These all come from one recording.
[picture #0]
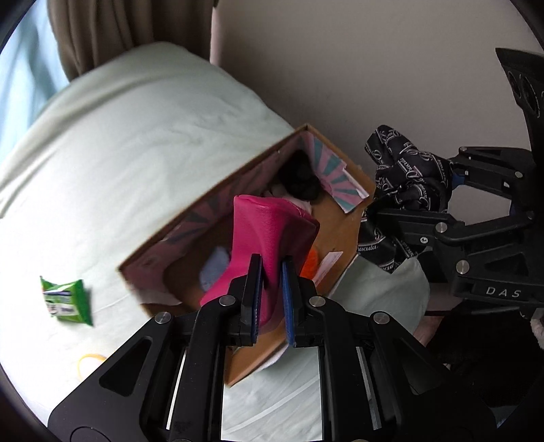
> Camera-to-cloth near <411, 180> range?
10.5 cm.
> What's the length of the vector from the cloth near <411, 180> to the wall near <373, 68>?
36.1 cm.
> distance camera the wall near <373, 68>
31.2 cm.
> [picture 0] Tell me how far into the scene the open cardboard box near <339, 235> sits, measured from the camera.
29.3 cm.
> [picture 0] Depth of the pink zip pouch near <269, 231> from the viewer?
11.0 cm.
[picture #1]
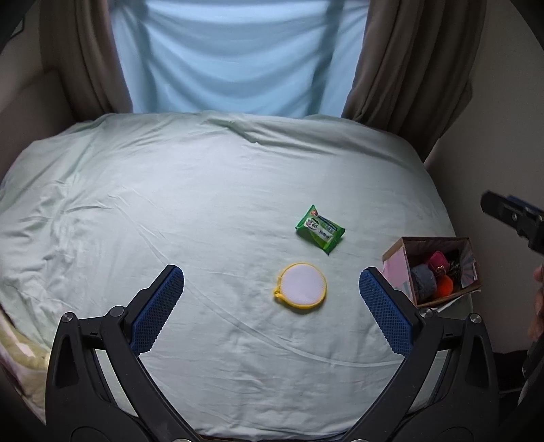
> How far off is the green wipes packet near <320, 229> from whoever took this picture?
46.7 cm.
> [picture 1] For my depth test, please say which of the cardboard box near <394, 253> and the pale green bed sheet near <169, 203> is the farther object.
The pale green bed sheet.
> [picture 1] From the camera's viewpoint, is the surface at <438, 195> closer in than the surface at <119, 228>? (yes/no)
No.
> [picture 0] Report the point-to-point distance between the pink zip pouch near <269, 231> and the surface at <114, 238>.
27.7 cm.
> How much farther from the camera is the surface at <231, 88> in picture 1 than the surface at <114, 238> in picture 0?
59.5 cm.
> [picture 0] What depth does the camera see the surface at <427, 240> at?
8.2 cm.
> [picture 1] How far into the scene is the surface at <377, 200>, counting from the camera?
57.1 cm.
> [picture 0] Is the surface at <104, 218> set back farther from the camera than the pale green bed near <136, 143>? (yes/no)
No.
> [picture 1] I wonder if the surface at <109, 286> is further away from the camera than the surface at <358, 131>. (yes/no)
No.
